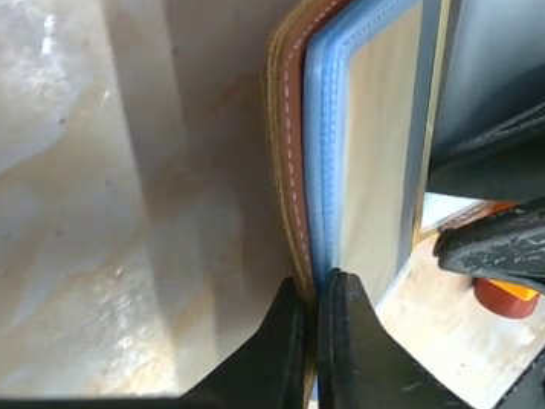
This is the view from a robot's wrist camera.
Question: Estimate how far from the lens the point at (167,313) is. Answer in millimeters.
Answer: 148

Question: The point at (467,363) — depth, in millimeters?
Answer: 331

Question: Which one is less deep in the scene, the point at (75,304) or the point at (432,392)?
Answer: point at (432,392)

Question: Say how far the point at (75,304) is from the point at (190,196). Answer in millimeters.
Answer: 31

